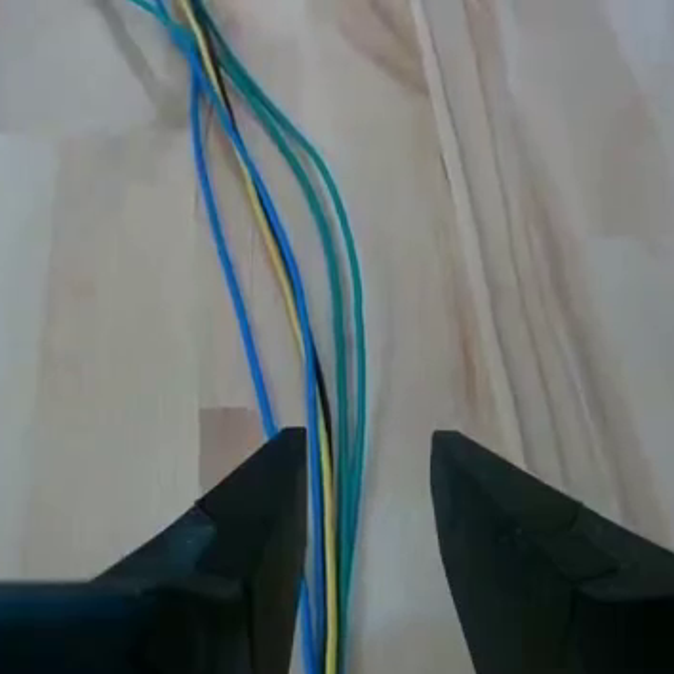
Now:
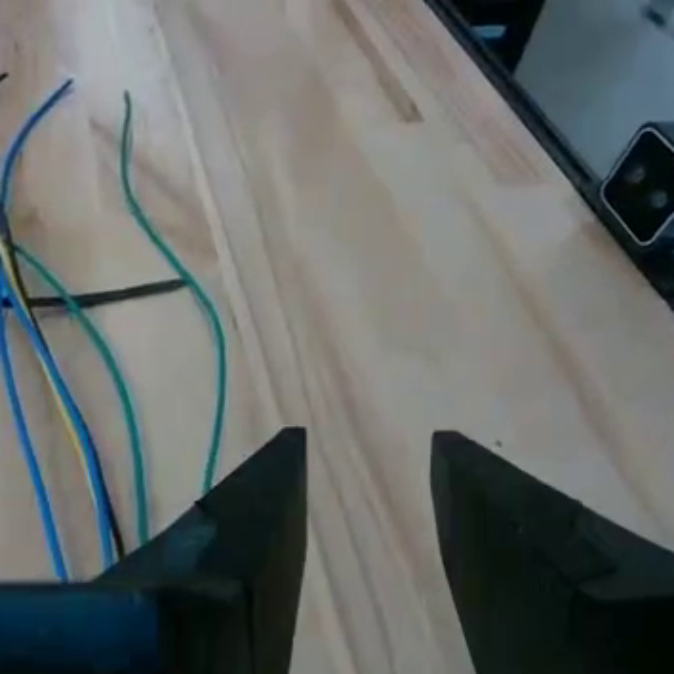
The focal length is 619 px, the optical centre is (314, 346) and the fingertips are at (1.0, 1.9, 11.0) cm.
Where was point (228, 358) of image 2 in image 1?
[434, 208]
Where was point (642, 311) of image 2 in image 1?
out of view
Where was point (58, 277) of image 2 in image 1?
[261, 91]
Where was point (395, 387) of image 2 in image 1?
[608, 268]
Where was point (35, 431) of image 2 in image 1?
[239, 259]
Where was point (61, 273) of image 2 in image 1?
[266, 85]
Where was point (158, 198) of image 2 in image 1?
[368, 16]
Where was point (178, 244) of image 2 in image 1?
[387, 74]
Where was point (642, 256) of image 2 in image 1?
out of view
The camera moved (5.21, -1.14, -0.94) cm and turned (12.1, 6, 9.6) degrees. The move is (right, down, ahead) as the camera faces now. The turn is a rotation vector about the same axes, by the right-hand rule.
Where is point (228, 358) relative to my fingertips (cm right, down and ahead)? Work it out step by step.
Match in image 1: (434, 208)
Lens distortion: small
Without the rotation = (434, 208) rotated by (-12.1, -6, -9.6) degrees = (353, 329)
Disparity in x = 353 - 228 = 125 px
Pixels from centre = 353 - 314 = 39 px
Depth = (focal length * move right - pixels from centre * move ahead) / disparity = (619 * 5.21 - 39 * (-0.94)) / 125 = (3224.99 - (-36.66)) / 125 = 3261.65 / 125 = 26.1 cm
Right of the camera = (x - centre x) * depth / focal length = (228 - 314) * 26.1 / 619 = -3.6 cm
Down from the camera = (y - centre y) * depth / focal length = (358 - 346) * 26.1 / 619 = 0.5 cm
From the fingertips = (right, down, depth) - fingertips = (-3.6, 0.5, 26.1) - (1.0, 1.9, 11.0) = (-4.6, -1.4, 15.1) cm
Between the fingers? no
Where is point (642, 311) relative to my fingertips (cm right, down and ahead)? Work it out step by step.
Match in image 1: out of view, so can't triangulate
Depth by eye: about 30.5 cm
Right of the camera = (x - centre x) * depth / focal length = (642 - 314) * 30.5 / 619 = 16.2 cm
Down from the camera = (y - centre y) * depth / focal length = (311 - 346) * 30.5 / 619 = -1.7 cm
From the fingertips = (right, down, depth) - fingertips = (16.2, -1.7, 30.5) - (1.0, 1.9, 11.0) = (15.2, -3.6, 19.5) cm
Between the fingers? no
